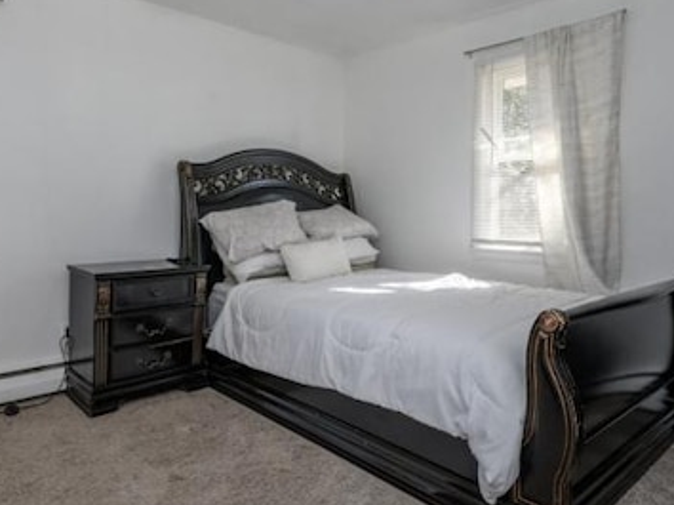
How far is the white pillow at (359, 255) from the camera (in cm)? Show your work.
Opposite edges: (346, 252), (379, 252)
Actual span ≈ 24.7 cm
Span in the image = 379 - 346 = 33 px
Focal length ≈ 510 px
Depth = focal length × actual span / span in the image = 510 × 24.7 / 33 = 381.7 cm
